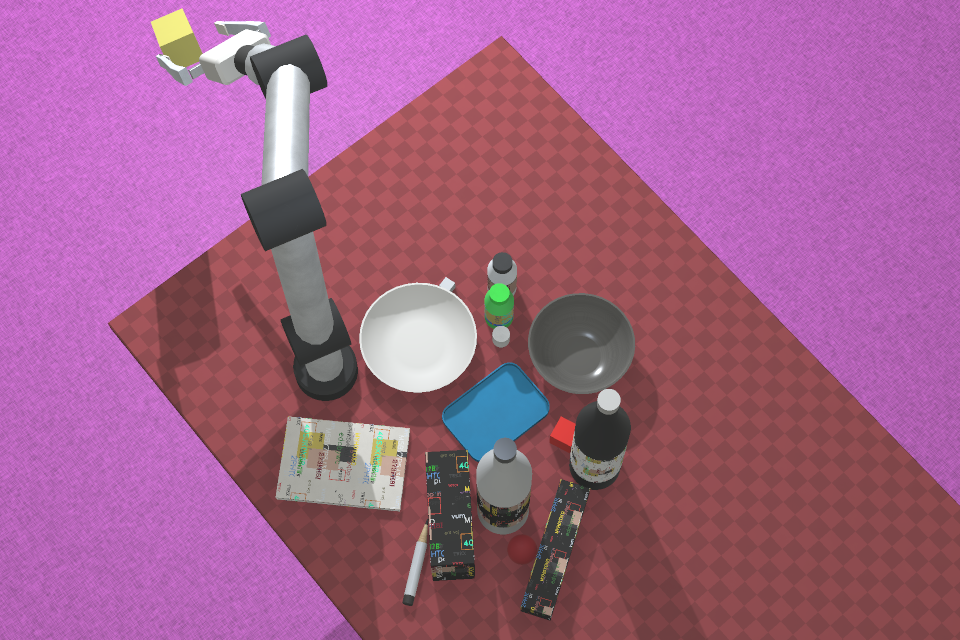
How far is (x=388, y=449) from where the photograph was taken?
2.394m

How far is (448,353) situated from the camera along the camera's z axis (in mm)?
2457

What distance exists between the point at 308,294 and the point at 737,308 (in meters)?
0.735

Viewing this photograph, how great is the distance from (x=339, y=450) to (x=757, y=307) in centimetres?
67.5

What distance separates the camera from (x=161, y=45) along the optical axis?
90.35 inches

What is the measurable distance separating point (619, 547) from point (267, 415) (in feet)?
1.833

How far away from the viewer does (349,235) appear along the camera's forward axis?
8.314 ft

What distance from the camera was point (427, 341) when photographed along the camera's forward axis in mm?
2464

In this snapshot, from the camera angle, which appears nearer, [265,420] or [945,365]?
[265,420]

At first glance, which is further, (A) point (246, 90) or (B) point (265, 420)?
(A) point (246, 90)

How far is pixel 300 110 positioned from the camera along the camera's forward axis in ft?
6.580

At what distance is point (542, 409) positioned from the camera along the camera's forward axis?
2.424m

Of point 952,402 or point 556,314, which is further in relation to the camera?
point 952,402

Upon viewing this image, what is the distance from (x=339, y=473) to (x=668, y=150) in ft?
4.154

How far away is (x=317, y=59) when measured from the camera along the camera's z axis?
2069 millimetres

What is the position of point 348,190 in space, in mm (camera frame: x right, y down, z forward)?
(-208, -205, 2563)

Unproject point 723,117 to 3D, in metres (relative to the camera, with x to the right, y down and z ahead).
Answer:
(0.506, -0.421, 3.367)
